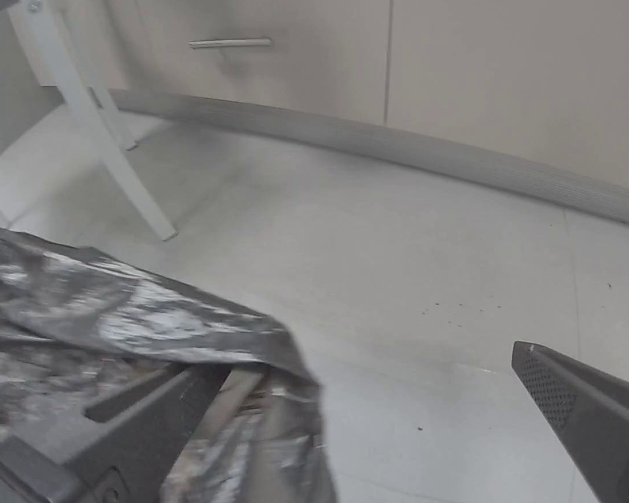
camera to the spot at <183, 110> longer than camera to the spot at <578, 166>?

yes

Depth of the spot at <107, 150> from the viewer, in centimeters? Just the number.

31.3

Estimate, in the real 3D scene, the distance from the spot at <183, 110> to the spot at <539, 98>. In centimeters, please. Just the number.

71.8

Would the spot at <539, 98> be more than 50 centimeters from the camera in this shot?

no

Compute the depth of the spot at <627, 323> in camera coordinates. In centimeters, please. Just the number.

27.8

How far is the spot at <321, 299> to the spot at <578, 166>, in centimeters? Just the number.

38.6

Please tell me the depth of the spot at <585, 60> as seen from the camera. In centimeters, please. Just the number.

18.9

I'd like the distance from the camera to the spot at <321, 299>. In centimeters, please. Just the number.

37.8

